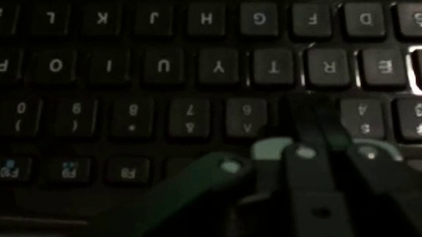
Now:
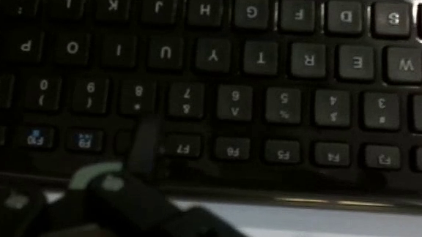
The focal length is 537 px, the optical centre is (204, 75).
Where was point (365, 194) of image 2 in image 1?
hidden
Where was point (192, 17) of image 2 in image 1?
[192, 27]
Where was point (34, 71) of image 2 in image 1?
[11, 93]
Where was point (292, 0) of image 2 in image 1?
[303, 4]
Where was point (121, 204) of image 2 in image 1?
on the gripper
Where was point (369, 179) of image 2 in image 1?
hidden
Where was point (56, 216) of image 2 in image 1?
on the gripper
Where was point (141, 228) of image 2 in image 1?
on the gripper
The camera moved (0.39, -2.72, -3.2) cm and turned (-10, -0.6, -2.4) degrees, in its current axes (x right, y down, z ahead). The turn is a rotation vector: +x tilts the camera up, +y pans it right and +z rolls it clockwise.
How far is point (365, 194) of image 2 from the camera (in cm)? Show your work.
In image 1: hidden, so can't triangulate
Estimated depth: about 20.3 cm
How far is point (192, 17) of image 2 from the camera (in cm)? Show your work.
In image 1: (192, 27)
Lens distortion: small
Without the rotation = (192, 27) rotated by (10, 0.6, 2.4) degrees = (201, -70)
Parallax in y = -70 - 17 = -87 px
Pixels from centre = -70 - 75 = -145 px
Depth = (focal length * move down - pixels from centre * move ahead) / parallax = (537 * (-2.72) - (-145) * (-3.2)) / (-87) = (-1460.64 - 464) / (-87) = -1924.64 / (-87) = 22.1 cm
